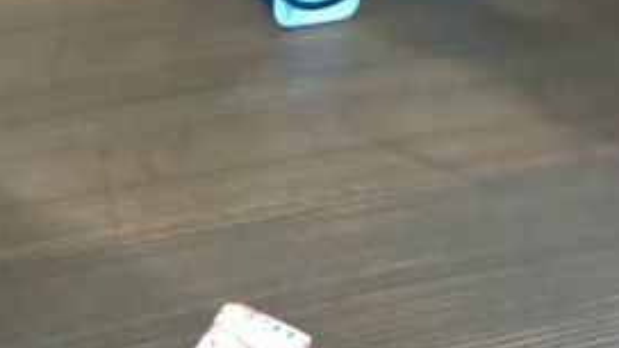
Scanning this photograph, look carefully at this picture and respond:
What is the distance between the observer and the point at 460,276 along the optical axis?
0.508m

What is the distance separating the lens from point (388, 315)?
47.6 centimetres

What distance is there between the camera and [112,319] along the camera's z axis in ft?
1.457

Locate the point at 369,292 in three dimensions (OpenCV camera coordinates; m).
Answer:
(0.036, 0.076, 0.488)

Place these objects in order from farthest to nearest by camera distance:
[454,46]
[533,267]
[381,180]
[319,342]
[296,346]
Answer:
[454,46]
[381,180]
[533,267]
[319,342]
[296,346]

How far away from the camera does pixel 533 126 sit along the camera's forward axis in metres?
0.639

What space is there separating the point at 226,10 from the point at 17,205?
0.316 m

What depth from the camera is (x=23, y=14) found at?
2.239ft

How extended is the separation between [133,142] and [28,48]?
0.545 feet

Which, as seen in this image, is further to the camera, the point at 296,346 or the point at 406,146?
the point at 406,146

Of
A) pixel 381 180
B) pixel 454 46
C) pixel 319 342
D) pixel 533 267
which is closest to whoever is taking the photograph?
pixel 319 342

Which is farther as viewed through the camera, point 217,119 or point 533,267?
point 217,119

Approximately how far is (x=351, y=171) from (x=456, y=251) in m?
0.099

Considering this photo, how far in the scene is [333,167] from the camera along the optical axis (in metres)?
0.572

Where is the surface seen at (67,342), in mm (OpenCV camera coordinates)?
(-145, 101, 427)

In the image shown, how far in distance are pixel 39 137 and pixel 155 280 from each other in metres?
0.174

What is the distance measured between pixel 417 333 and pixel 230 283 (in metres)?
0.118

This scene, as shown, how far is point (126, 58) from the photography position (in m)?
0.649

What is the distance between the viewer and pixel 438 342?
0.467 m

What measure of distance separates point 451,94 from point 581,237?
6.71 inches

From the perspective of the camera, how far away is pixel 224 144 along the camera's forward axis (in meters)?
0.577

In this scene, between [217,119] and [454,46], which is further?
[454,46]

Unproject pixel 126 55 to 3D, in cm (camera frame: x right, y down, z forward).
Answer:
(-16.7, -10.7, 65.2)
